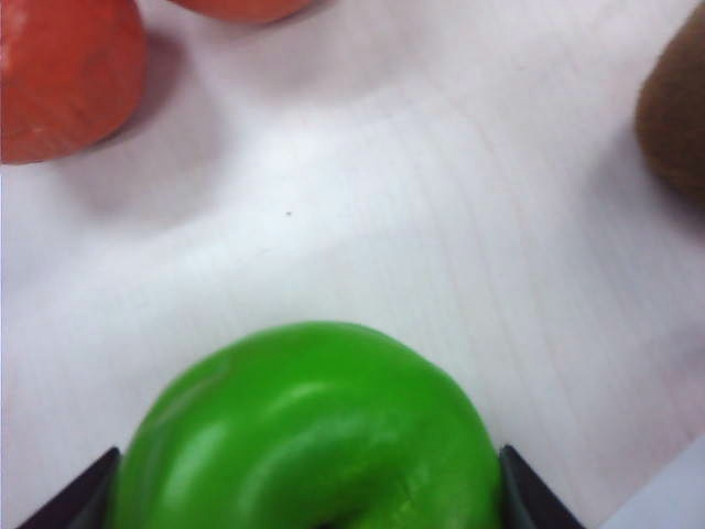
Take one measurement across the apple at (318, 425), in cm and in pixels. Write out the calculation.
Physical span ≈ 6.3 cm
Edge pixels: (140, 425), (483, 425)
Span in the image = 483 - 140 = 343 px
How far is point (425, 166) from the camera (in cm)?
15.6
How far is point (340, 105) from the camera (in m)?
0.163
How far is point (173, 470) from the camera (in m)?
0.078
